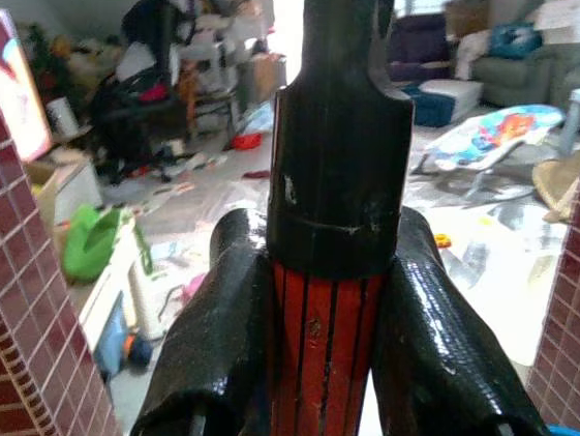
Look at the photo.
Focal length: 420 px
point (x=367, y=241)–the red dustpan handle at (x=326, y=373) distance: 26 mm
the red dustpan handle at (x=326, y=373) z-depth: 76 mm
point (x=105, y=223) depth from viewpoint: 1062 mm
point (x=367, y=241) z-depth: 68 mm
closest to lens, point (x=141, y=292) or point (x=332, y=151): Point (x=332, y=151)
